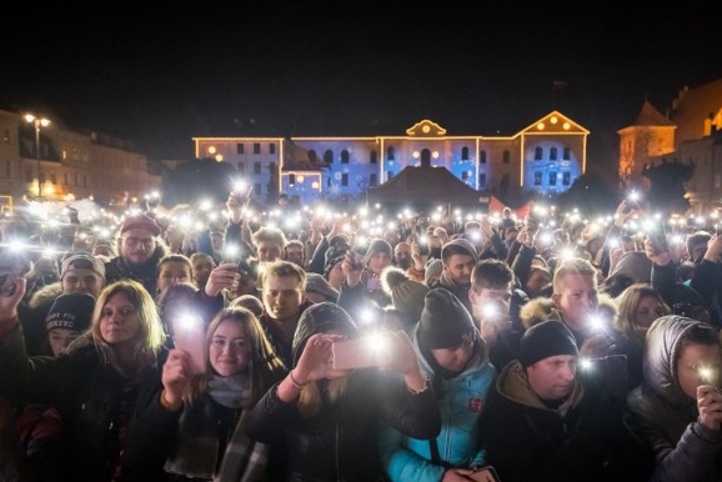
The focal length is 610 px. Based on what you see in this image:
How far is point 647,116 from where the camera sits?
243ft

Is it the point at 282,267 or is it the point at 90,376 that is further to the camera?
the point at 282,267

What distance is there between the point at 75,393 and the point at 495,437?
2352mm

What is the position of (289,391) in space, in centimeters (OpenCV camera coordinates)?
(-35, 74, 297)

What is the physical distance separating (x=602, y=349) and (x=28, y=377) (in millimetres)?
3355

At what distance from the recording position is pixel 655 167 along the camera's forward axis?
50.9 m

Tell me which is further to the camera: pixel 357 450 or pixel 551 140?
pixel 551 140

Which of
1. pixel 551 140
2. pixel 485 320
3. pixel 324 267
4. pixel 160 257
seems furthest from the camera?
pixel 551 140

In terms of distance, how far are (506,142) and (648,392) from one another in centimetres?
7527

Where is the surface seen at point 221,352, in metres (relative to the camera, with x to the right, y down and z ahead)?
(-0.77, 0.62, 3.38)

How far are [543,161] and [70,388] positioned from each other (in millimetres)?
74128

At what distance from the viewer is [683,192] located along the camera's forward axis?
46914 millimetres

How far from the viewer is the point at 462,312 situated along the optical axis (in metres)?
3.54

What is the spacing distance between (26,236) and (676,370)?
803 cm

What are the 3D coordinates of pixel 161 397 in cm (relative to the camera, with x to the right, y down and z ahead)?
(-104, 82, 318)

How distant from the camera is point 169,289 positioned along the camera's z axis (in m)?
5.19

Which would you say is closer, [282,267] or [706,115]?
[282,267]

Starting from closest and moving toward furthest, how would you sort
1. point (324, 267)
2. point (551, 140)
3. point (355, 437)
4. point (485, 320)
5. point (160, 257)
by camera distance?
point (355, 437)
point (485, 320)
point (160, 257)
point (324, 267)
point (551, 140)

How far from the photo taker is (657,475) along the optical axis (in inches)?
124

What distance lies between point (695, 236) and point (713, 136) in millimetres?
53953

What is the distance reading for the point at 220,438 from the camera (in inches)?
130

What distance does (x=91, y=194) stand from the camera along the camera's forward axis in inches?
2487

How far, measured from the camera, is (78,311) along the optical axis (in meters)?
4.28
